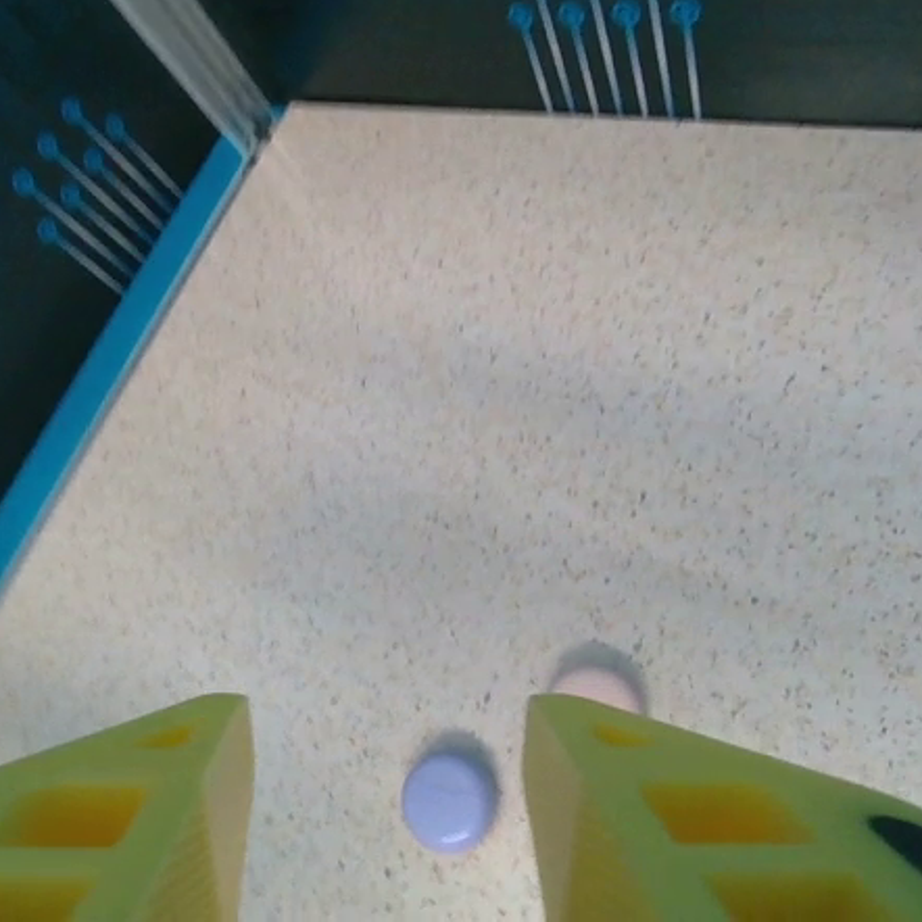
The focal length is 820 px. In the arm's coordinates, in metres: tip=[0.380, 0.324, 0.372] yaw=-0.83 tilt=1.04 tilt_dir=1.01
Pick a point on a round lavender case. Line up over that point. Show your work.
Round lavender case: at (449, 797)
Spot straight below the gripper: (702, 854)
Gap right in the image ≈ -0.117 m
Gap up in the image ≈ 0.028 m
Image right, in the arm's axes = (cos(yaw), sin(yaw)) = (cos(-0.83), sin(-0.83)) = (0.675, -0.738)
Image up, in the arm's axes = (-sin(yaw), cos(yaw)) = (0.738, 0.675)
Move = gap right · image right + gap up · image up = -0.117 · (0.675, -0.738) + 0.028 · (0.738, 0.675) = (-0.058, 0.105) m
Goal = tip + move = (0.380, 0.324) + (-0.058, 0.105) = (0.322, 0.429) m
Length of the move = √((-0.058)² + 0.105²) = 0.120 m
Lined up before the move (within 0.02 m)? 0.120 ≥ 0.02, so no
